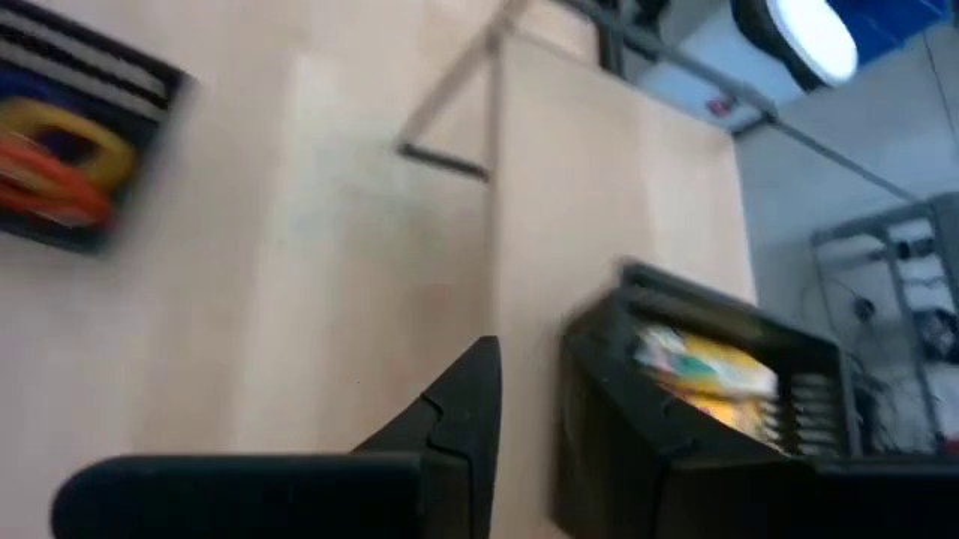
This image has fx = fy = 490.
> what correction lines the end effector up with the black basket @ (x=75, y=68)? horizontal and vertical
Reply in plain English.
The move is 23.6 centimeters left and 6.7 centimeters up.
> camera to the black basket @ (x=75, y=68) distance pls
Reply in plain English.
Estimated at 26.7 centimeters.
